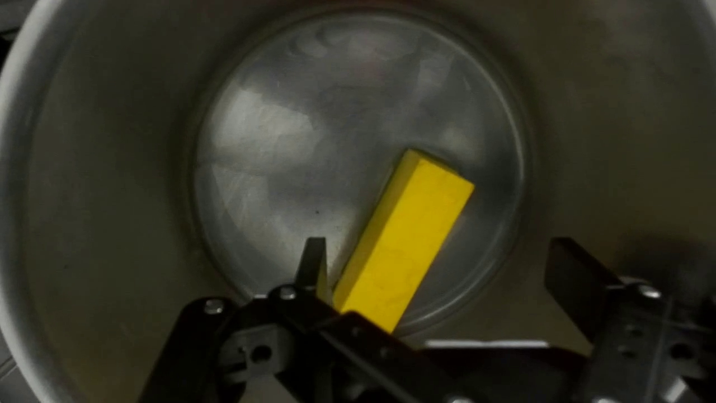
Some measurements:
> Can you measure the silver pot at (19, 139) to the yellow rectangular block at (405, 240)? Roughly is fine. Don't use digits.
one hundred twenty-seven millimetres
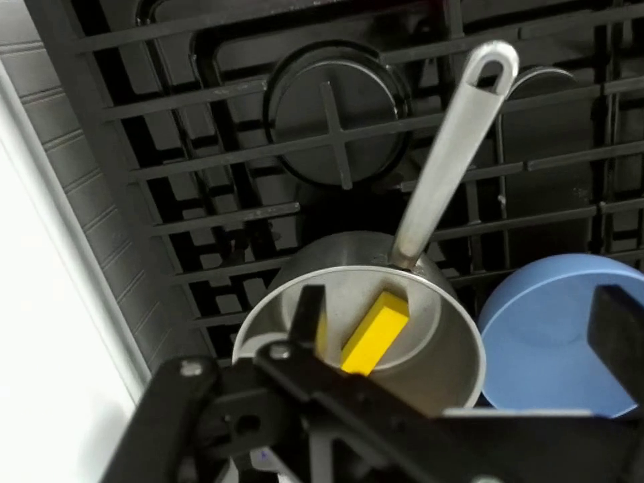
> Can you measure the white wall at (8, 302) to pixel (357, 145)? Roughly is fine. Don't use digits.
three hundred twenty-four millimetres
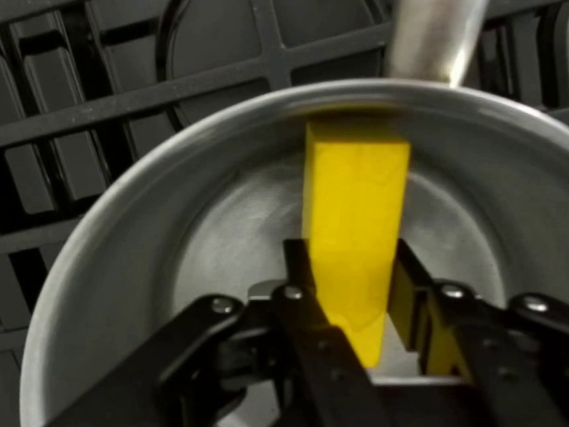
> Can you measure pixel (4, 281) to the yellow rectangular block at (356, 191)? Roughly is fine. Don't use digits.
one hundred ninety-six millimetres
